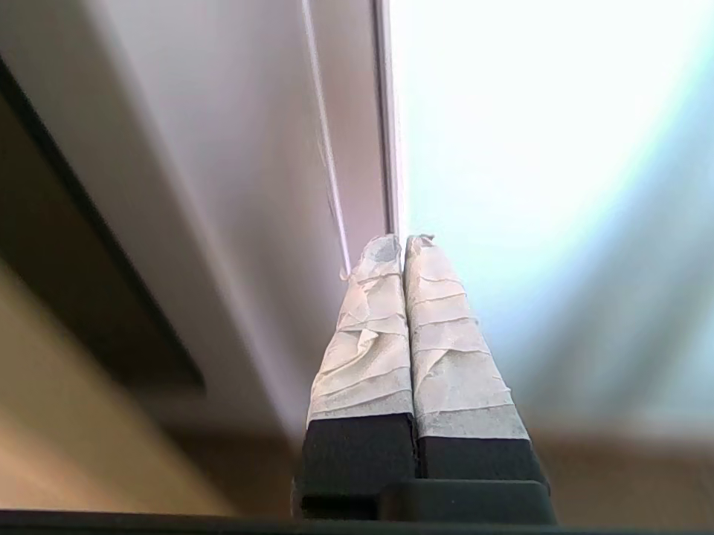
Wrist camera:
Depth-wise, how much farther is point (468,163) than point (558,47)? Round it. Use a full sentence.
Answer: The depth gap between point (558,47) and the farther point (468,163) is 3 inches.
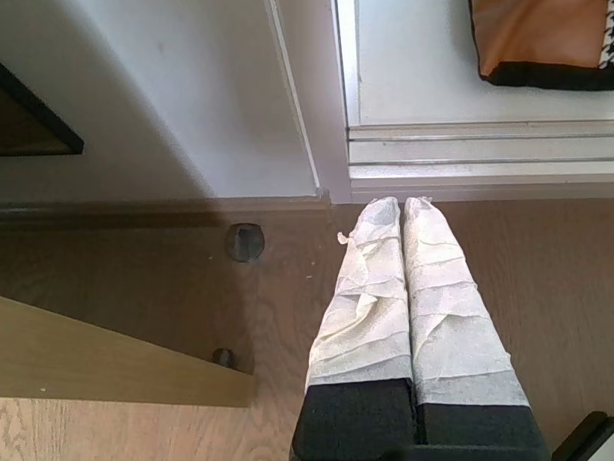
Depth-wise, how much farther is the round floor stop at (244,240) than point (42,13)? Round it. Use a full sentence.
Answer: The depth gap between point (42,13) and the farther round floor stop at (244,240) is 14 inches.
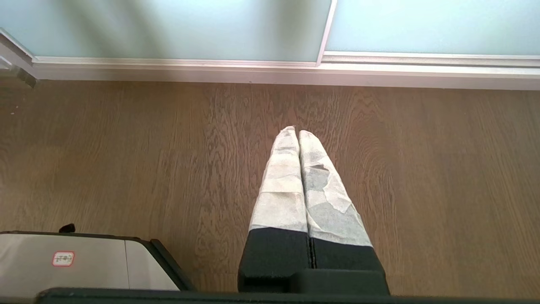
Depth-wise, how much farther is the wooden floor at (421,169) than the door at (168,29)? Round it. Use a full sentence.
Answer: The depth gap between the door at (168,29) and the farther wooden floor at (421,169) is 4 inches.
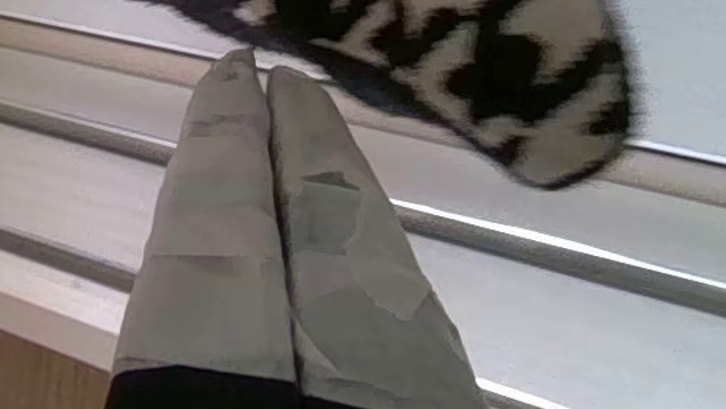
Depth-wise, how much farther is point (662,5) than point (370,54)? Round it. Use a full sentence.
Answer: The depth gap between point (370,54) and the farther point (662,5) is 4 inches.
